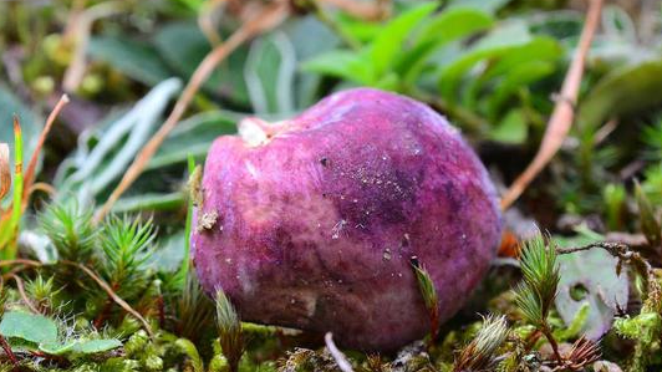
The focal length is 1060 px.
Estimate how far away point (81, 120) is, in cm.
24.1
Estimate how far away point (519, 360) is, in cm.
16.5
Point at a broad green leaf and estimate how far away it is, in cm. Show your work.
Pixel: (494, 50)
Edges: (438, 79), (549, 37)
Apparent size = √((549 − 438)² + (79 − 37)²) = 119 px
Physical size ≈ 2.5 cm
Depth = focal length × physical size ÷ apparent size = 1060 × 2.5 ÷ 119 = 22.3 cm
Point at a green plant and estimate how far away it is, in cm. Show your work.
Pixel: (539, 285)
Edges: (535, 235), (556, 361)
Apparent size = √((556 − 535)² + (361 − 235)²) = 128 px
Physical size ≈ 2.0 cm
Depth = focal length × physical size ÷ apparent size = 1060 × 2.0 ÷ 128 = 16.6 cm
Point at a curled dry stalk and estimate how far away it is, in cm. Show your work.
Pixel: (189, 93)
Edges: (95, 220), (279, 1)
Apparent size = √((279 − 95)² + (220 − 1)²) = 286 px
Physical size ≈ 6.8 cm
Depth = focal length × physical size ÷ apparent size = 1060 × 6.8 ÷ 286 = 25.2 cm
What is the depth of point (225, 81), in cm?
26.0
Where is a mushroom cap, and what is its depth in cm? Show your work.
Pixel: (346, 218)
Edges: (197, 228), (498, 210)
Apparent size = √((498 − 197)² + (228 − 210)²) = 302 px
Physical size ≈ 4.7 cm
Depth = focal length × physical size ÷ apparent size = 1060 × 4.7 ÷ 302 = 16.5 cm
